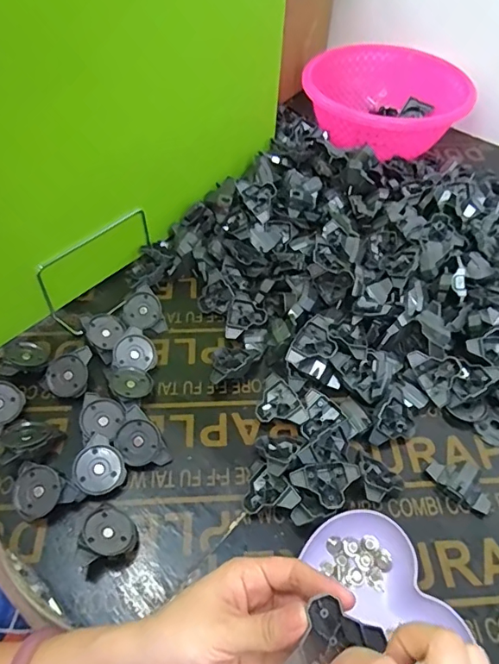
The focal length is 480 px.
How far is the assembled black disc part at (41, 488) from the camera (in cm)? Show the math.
Edges: (30, 462), (30, 522)
True size ≈ 5.3 cm
Size in the image = 522 − 462 = 60 px
Depth = focal length × true size ÷ size in the image = 480 × 5.3 ÷ 60 = 42.4 cm
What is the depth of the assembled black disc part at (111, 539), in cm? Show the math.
Edges: (108, 504), (108, 560)
True size ≈ 4.9 cm
Size in the image = 560 − 504 = 56 px
Depth = focal length × true size ÷ size in the image = 480 × 4.9 ÷ 56 = 42.0 cm
